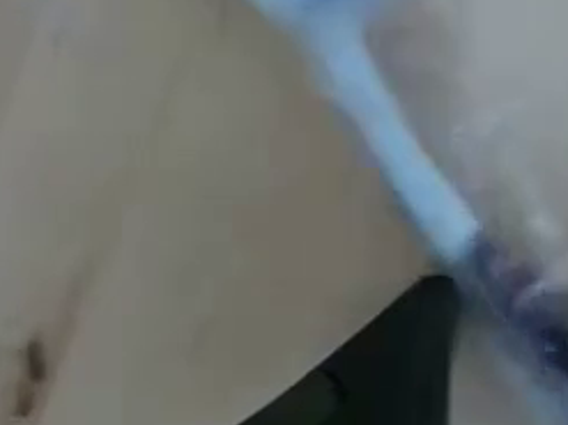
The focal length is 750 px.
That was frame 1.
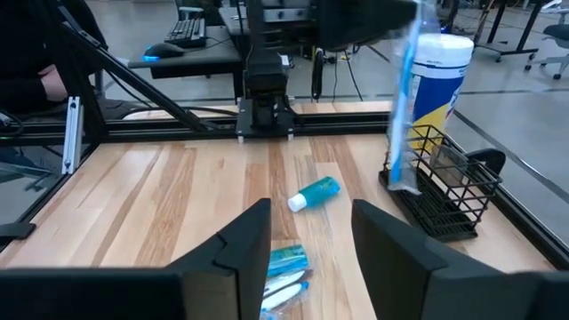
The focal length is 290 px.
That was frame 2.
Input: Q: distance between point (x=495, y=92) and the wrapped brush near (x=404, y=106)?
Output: 376.8 cm
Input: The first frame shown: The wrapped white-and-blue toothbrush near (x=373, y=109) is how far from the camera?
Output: 9.5 cm
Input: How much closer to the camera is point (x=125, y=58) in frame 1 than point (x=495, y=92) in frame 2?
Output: 307.7 cm
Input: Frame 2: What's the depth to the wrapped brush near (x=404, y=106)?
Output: 23.3 cm
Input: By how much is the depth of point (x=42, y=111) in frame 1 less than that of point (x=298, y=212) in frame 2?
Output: 35.6 cm
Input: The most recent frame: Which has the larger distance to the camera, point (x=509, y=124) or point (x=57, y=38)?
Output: point (x=509, y=124)
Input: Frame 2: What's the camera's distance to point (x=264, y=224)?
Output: 8.5 cm
